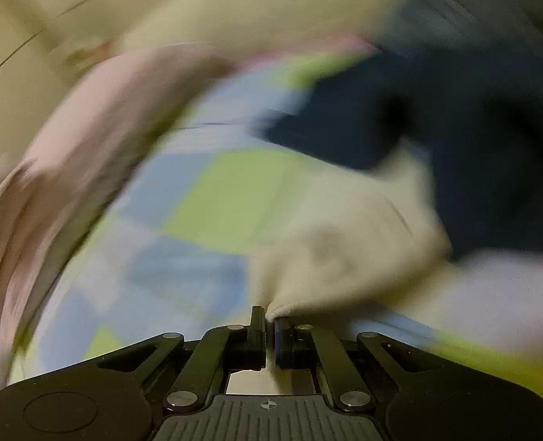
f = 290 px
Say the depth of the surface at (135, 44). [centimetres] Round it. Roughly 66cm from the viewpoint.
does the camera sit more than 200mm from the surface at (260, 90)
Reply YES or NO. YES
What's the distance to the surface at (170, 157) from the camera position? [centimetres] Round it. Estimated at 46cm.
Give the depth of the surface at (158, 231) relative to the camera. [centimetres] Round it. Depth: 34cm.
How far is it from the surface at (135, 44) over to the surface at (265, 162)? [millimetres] Looks like 680mm.
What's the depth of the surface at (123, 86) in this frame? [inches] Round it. Around 22in.
